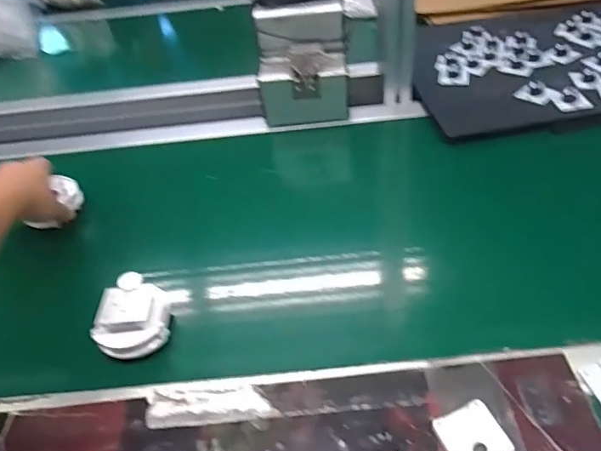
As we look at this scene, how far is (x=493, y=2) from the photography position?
37.53 inches

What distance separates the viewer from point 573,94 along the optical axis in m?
0.659

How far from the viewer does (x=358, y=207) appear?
99.8cm

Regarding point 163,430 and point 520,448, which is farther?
point 163,430

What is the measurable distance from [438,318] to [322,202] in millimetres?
341

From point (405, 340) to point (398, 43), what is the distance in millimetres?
595

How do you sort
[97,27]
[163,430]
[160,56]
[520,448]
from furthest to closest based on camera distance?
[160,56], [97,27], [163,430], [520,448]

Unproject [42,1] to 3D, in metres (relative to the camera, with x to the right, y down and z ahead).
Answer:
(-0.654, -0.570, 1.266)

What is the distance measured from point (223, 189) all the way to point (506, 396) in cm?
67.5

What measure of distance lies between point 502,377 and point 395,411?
94mm

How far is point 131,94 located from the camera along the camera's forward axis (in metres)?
0.862

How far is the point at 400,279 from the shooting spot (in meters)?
1.017

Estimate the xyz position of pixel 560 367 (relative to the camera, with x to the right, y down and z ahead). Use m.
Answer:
(0.219, 0.119, 0.394)

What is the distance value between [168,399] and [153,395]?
0.053 feet

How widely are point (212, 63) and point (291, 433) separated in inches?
58.39

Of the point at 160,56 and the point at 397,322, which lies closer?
the point at 397,322

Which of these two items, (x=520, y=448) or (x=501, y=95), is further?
(x=501, y=95)

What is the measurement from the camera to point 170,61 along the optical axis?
155.4 centimetres

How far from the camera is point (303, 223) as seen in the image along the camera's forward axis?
1015 millimetres

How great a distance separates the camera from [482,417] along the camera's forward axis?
0.365 meters

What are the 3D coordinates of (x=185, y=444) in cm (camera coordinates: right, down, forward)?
(-9.2, 17.6, 39.0)

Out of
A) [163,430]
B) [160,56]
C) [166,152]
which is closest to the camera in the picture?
[163,430]

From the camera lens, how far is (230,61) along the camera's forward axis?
168.0 centimetres
